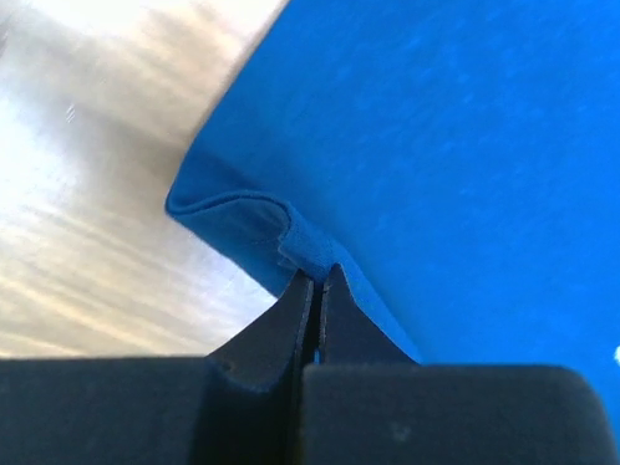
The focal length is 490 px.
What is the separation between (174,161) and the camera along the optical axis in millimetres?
173

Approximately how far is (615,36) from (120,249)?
0.222 meters

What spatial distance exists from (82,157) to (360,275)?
0.114m

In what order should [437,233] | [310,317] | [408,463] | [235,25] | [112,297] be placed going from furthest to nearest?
[437,233], [112,297], [235,25], [310,317], [408,463]

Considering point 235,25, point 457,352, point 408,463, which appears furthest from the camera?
point 457,352

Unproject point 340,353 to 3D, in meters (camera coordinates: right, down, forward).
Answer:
(0.005, 0.020, 0.082)

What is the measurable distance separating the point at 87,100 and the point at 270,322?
0.349 ft

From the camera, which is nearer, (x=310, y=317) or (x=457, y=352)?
(x=310, y=317)

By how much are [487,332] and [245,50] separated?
0.177 metres

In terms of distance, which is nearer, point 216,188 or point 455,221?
point 216,188

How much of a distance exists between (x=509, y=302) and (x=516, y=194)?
58 mm

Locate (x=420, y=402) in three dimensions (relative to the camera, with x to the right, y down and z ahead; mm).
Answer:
(7, 11, 31)

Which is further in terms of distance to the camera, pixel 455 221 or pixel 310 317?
pixel 455 221

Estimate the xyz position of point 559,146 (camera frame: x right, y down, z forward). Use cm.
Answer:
(11.4, -3.9, 21.3)

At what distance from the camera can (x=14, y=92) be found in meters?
0.153

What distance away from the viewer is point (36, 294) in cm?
17.8

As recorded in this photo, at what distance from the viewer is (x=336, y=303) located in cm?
10.8

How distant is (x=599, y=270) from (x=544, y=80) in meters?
0.112

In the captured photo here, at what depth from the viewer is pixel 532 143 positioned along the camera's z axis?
20.8 centimetres

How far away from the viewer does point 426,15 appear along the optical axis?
17.6 centimetres

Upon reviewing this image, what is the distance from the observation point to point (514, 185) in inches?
8.44

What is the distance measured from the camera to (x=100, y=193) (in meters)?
0.170

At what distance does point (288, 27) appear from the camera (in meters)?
0.165
